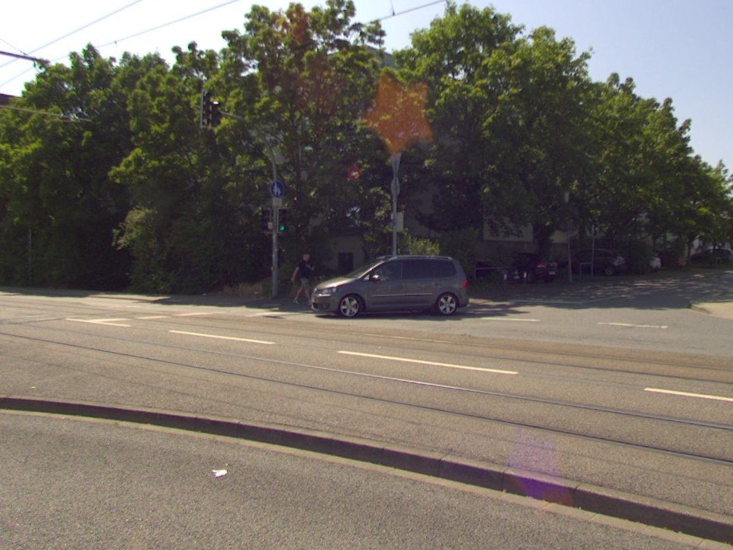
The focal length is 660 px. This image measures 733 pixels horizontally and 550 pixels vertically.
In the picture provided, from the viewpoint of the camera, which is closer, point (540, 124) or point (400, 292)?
point (400, 292)

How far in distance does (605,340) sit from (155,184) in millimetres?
20672

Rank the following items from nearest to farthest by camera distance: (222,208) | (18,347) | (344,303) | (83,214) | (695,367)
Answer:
(695,367) → (18,347) → (344,303) → (222,208) → (83,214)

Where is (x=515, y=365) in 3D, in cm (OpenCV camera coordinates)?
(196, 115, 869)

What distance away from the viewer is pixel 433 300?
17925 mm

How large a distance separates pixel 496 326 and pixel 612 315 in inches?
170

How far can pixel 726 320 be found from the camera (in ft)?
51.8

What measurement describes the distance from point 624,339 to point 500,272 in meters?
15.1

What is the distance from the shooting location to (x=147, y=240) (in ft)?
97.9

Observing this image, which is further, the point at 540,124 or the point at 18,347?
the point at 540,124

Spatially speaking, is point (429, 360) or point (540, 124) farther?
point (540, 124)

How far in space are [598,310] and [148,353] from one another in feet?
43.9

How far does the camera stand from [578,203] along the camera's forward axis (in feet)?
110

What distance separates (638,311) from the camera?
729 inches

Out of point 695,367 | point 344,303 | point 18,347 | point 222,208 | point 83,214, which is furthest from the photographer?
point 83,214

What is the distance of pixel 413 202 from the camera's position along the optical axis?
2717 centimetres

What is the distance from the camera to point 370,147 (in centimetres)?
2354

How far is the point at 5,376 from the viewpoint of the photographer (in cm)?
838

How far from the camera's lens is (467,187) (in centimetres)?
2815

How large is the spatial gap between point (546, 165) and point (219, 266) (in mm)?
16355

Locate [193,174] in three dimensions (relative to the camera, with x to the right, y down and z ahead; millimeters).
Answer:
(-6911, -3928, 26688)

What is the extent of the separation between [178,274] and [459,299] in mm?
16658

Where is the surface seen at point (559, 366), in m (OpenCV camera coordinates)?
(2.57, 1.18, 8.78)
